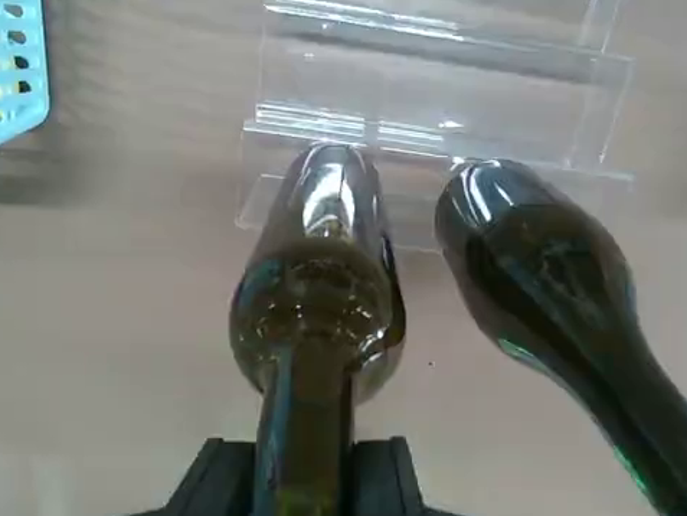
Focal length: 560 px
**Question:** how far away is the spot at pixel x=274, y=26 from the camera in this shot
I need it in centimeters.
**Answer:** 51.0

**Question:** Give a pixel on the free wine bottle, and its distance along the optical axis in centimeters. Don't guess: give 'absent' if it isn't shown.
**Answer:** x=552, y=277, 26.0 cm

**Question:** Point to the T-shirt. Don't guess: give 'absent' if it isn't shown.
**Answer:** absent

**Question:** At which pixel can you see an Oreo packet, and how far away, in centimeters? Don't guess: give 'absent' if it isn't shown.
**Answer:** absent

